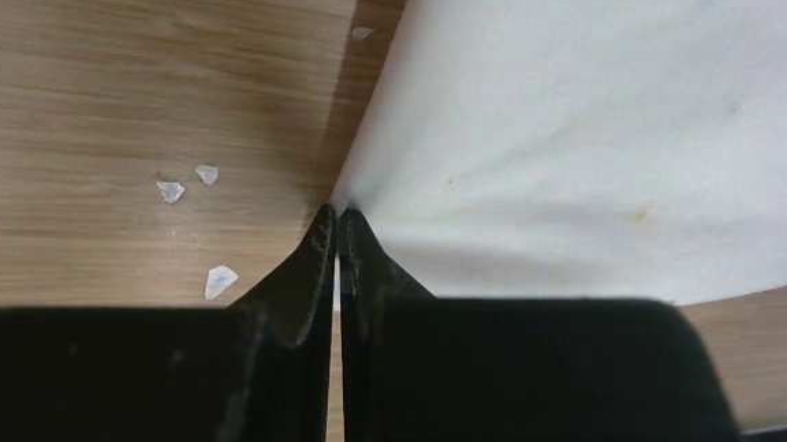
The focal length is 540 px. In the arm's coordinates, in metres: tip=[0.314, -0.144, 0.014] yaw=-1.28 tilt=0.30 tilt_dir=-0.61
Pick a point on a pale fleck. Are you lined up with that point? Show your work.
Pale fleck: pixel (222, 277)
Going straight down, the gripper lands at: (340, 217)
Error right in the picture ≈ -0.036 m
Error up in the picture ≈ -0.023 m
Picture right, in the arm's axes = (cos(yaw), sin(yaw)) = (cos(-1.28), sin(-1.28)) = (0.287, -0.958)
Picture up, in the arm's axes = (-sin(yaw), cos(yaw)) = (0.958, 0.287)
Move = error right · picture right + error up · picture up = -0.036 · (0.287, -0.958) + (-0.023) · (0.958, 0.287) = (-0.032, 0.028) m
Target = tip + move = (0.314, -0.144) + (-0.032, 0.028) = (0.282, -0.116) m
Length of the move = √((-0.032)² + 0.028²) = 0.043 m
Lined up (within 0.02 m)? 0.043 ≥ 0.02, so no
